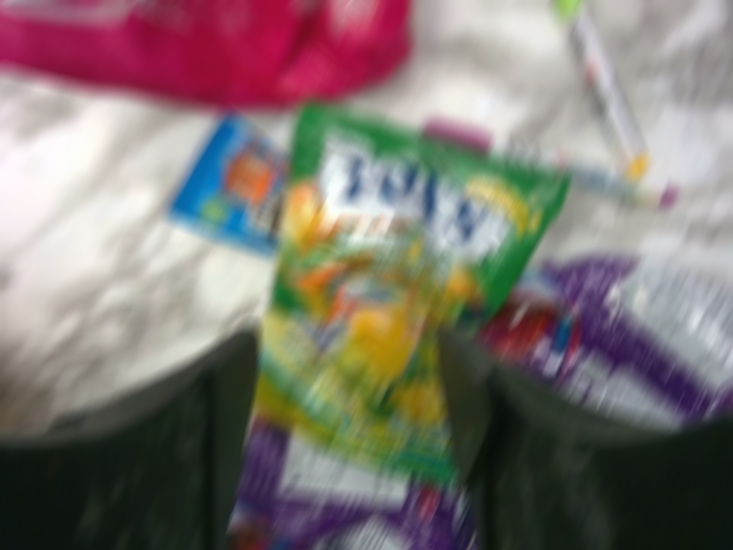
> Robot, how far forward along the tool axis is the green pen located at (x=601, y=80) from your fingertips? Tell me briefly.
Close to 15.8 cm.
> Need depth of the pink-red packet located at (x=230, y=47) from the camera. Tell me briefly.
Around 25.7 cm.
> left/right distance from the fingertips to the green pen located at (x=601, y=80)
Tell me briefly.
Maybe 13.8 cm to the right.
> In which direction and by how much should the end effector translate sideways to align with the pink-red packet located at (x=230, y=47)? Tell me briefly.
Estimate: 7.0 cm to the left.
